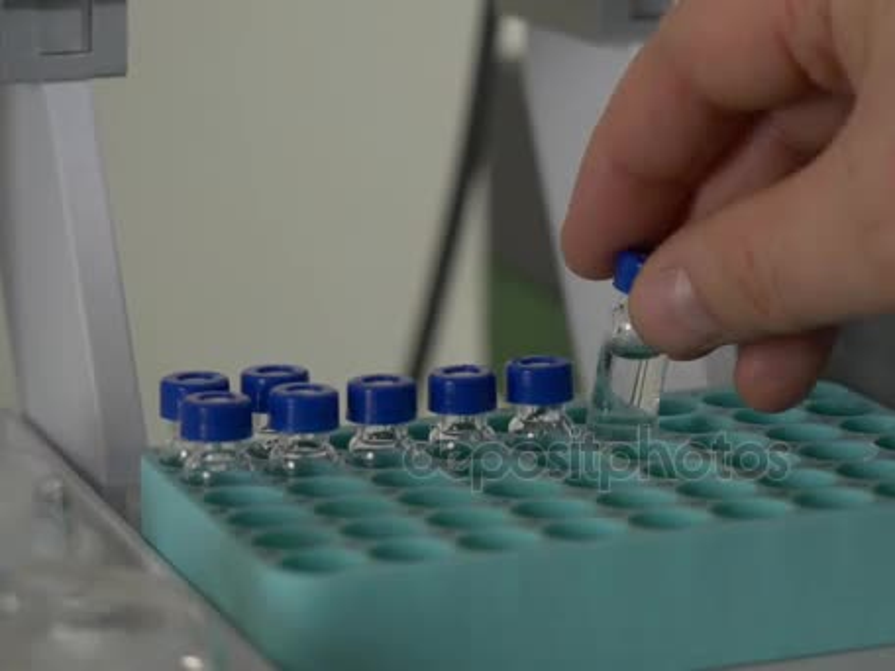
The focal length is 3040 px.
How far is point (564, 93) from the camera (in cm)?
72.4
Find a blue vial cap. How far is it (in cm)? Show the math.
Location: (216, 416)
Edge pixels: (183, 418), (252, 416)
Size in the image = √((252 - 183)² + (418 - 416)²) = 69 px
Real size ≈ 1.1 cm
Distance = focal length · real size / size in the image = 3040 · 1.1 / 69 = 48.5 cm
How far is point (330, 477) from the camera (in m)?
0.47
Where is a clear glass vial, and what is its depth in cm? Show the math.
Location: (627, 369)
Edge pixels: (623, 438), (631, 252)
Size in the image = √((631 - 623)² + (438 - 252)²) = 186 px
Real size ≈ 3.1 cm
Distance = focal length · real size / size in the image = 3040 · 3.1 / 186 = 50.7 cm
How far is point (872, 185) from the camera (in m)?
0.39
